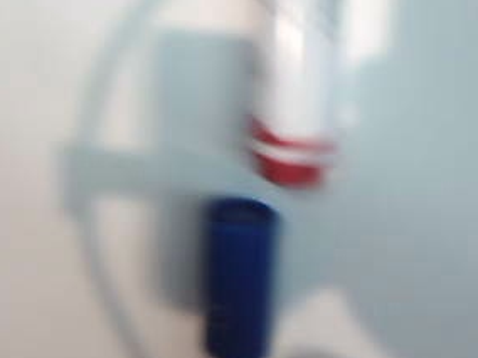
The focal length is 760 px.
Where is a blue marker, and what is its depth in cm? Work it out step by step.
Pixel: (241, 226)
Edge pixels: (206, 336), (268, 339)
Size in the image = √((268 − 206)² + (339 − 336)²) = 62 px
True size ≈ 1.3 cm
Depth = focal length × true size / size in the image = 760 × 1.3 / 62 = 15.9 cm
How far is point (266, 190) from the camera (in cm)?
15.4
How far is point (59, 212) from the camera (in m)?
0.171
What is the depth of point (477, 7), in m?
0.130
